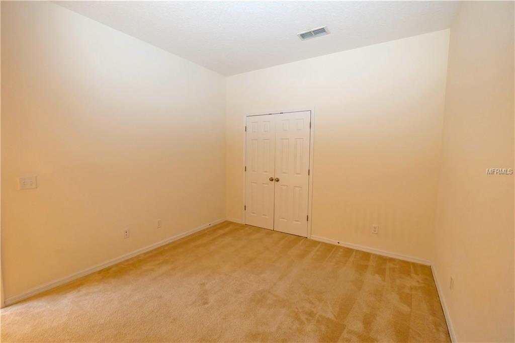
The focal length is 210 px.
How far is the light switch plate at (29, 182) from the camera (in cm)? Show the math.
Endpoints: (18, 183), (37, 183)
True size ≈ 17.0 cm
Apparent size = 37 − 18 = 19 px
Distance = focal length × true size / apparent size = 210 × 17.0 / 19 = 187.9 cm
